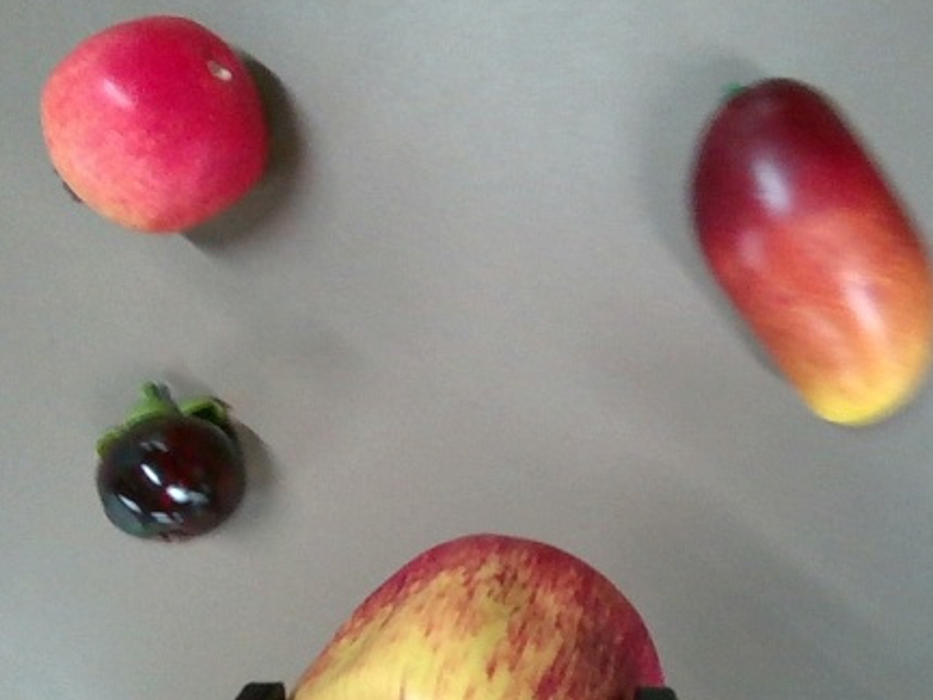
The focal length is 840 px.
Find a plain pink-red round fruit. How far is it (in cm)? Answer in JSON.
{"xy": [154, 126], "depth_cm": 28.6}
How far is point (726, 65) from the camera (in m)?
0.308
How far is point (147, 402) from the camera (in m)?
0.373
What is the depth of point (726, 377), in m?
0.337
